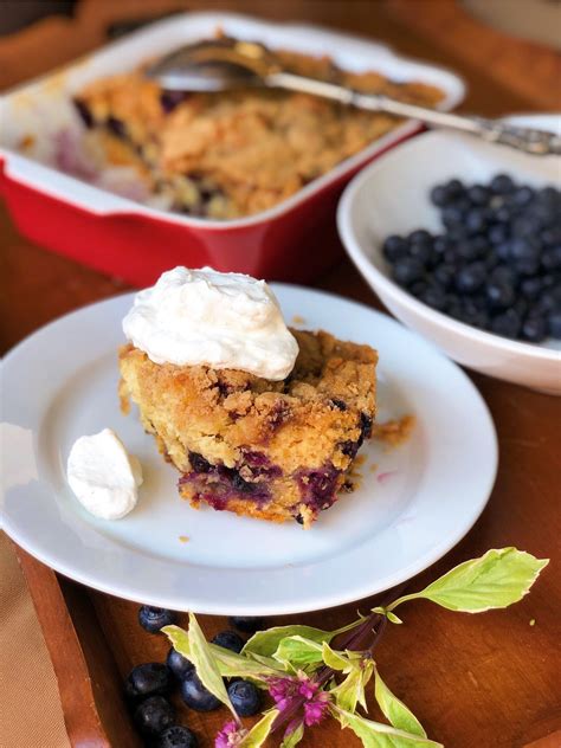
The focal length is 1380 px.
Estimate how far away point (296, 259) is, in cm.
61.0
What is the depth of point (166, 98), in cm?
69.1
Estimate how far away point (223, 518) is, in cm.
48.1
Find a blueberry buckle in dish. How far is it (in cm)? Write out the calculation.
Location: (233, 136)
Endpoints: (84, 147), (436, 104)
Apparent span = √((436 - 84)² + (147 - 104)²) = 355 px
Actual span ≈ 16.9 cm
Distance from the camera = focal length · actual span / apparent span = 1380 · 16.9 / 355 = 65.7 cm
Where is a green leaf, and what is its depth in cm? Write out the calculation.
Location: (483, 582)
Endpoints: (388, 608), (548, 562)
Apparent span = √((548 - 388)² + (608 - 562)²) = 166 px
Actual span ≈ 5.2 cm
Distance from the camera = focal length · actual span / apparent span = 1380 · 5.2 / 166 = 43.2 cm
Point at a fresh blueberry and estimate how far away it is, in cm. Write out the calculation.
Location: (147, 681)
Endpoints: (124, 690), (168, 672)
Apparent span = √((168 - 124)² + (690 - 672)²) = 48 px
Actual span ≈ 1.5 cm
Distance from the camera = focal length · actual span / apparent span = 1380 · 1.5 / 48 = 43.1 cm
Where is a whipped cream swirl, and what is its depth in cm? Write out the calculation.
Location: (212, 323)
Endpoints: (133, 307), (297, 343)
Apparent span = √((297 - 133)² + (343 - 307)²) = 168 px
Actual span ≈ 5.7 cm
Distance from the camera = focal length · actual span / apparent span = 1380 · 5.7 / 168 = 46.8 cm
